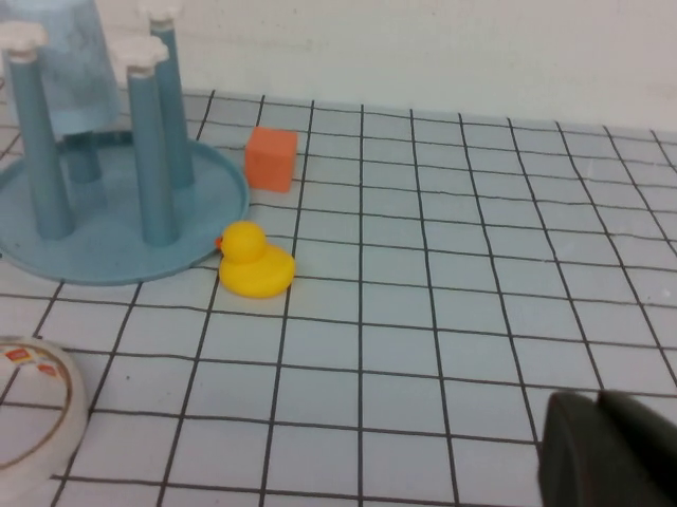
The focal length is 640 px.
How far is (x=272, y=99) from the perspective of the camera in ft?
1.797

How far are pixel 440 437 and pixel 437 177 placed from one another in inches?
9.00

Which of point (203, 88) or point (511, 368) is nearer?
point (511, 368)

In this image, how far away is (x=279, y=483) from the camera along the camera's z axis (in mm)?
295

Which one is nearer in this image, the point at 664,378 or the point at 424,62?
the point at 664,378

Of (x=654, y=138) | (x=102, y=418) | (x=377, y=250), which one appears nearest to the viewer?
(x=102, y=418)

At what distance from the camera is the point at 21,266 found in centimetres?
37.2

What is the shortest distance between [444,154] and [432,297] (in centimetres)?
16.4

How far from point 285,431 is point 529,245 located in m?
0.225

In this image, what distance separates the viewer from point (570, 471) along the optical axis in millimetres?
92

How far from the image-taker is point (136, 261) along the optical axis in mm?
384

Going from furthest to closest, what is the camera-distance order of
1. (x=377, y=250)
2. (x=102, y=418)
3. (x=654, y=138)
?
(x=654, y=138), (x=377, y=250), (x=102, y=418)

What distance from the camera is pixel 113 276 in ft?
1.221

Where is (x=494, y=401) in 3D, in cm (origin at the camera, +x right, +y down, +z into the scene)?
(8.7, 7.5, 34.2)

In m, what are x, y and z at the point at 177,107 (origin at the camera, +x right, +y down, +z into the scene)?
(-0.096, -0.097, 0.401)

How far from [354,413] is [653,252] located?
26.1cm

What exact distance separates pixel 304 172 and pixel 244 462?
24.0 centimetres

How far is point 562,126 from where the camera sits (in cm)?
57.0

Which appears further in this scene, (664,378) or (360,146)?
(360,146)

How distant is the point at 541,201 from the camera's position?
483 mm

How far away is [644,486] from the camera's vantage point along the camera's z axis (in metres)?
0.082

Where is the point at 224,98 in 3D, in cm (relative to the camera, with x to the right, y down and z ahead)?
(-8.9, -13.7, 54.0)

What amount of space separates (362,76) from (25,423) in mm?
375
